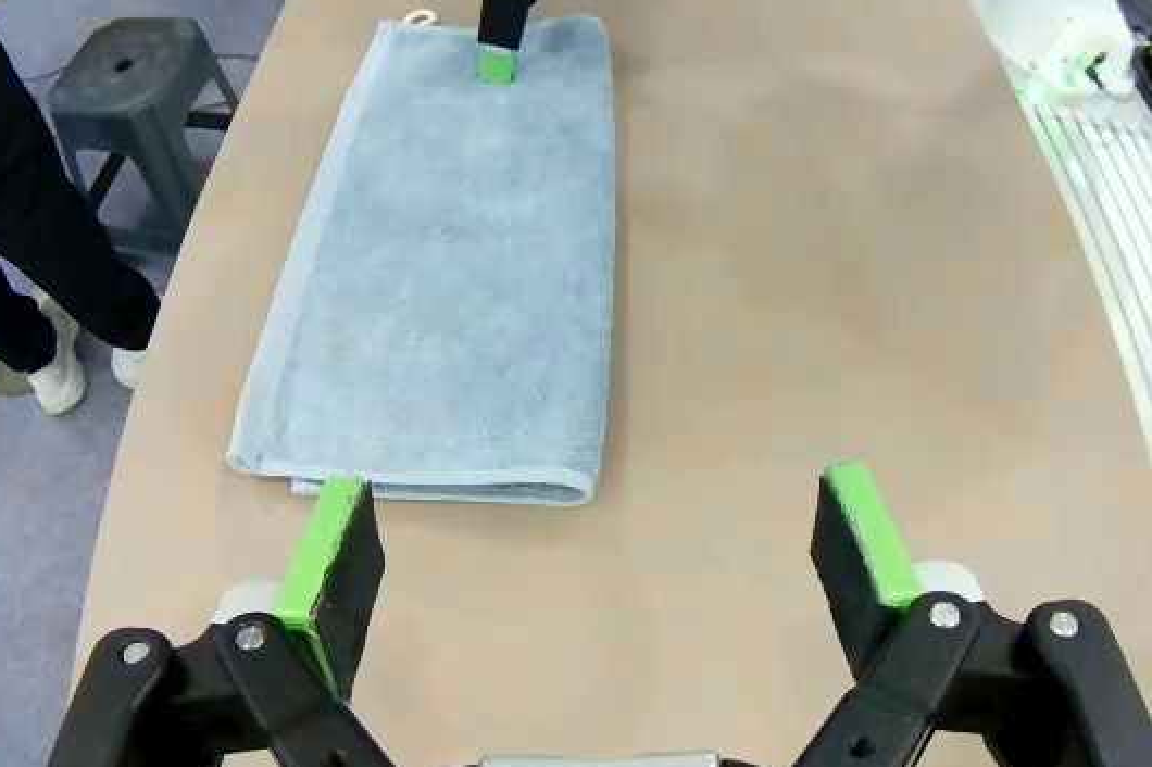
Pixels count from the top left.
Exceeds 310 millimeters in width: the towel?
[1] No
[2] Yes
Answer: [1]
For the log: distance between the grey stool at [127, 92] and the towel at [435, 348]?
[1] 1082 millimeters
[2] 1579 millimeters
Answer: [1]
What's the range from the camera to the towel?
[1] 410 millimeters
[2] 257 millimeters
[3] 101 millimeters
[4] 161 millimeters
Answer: [1]
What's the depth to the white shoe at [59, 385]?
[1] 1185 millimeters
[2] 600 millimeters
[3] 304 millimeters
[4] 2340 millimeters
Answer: [1]
